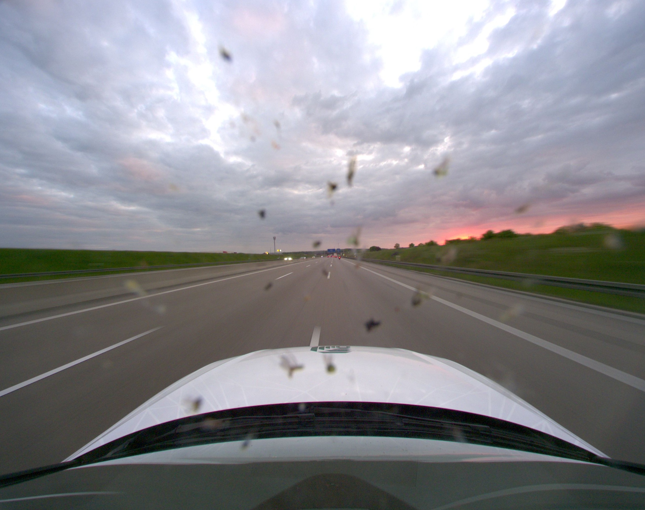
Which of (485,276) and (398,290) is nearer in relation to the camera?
(398,290)

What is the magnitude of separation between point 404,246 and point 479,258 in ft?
80.8

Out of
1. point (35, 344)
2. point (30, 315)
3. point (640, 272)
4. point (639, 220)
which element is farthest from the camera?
point (639, 220)

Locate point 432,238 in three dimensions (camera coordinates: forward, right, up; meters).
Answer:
(66.57, 30.50, 4.36)

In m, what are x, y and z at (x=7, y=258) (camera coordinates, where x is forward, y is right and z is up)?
(25.12, -31.65, -0.34)

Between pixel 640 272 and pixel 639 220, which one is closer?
pixel 640 272

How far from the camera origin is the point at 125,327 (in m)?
5.32

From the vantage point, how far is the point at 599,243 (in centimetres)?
961

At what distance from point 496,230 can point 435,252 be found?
50.3 m

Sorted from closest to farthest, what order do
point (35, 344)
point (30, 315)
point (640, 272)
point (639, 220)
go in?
point (35, 344) → point (30, 315) → point (640, 272) → point (639, 220)

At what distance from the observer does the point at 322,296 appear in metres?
8.90

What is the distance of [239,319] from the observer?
584cm

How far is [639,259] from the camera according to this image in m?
7.97

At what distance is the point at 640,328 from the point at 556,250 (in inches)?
367

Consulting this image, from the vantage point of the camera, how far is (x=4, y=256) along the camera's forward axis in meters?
25.1

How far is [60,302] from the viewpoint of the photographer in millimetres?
7886

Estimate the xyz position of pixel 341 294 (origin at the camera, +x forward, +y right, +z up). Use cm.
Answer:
(919, 73, -147)

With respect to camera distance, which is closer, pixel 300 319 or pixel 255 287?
pixel 300 319

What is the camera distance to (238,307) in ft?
23.9

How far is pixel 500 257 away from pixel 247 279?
52.7 ft

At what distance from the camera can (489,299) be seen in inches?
303

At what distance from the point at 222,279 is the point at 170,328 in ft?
39.0

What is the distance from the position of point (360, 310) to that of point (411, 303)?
184cm
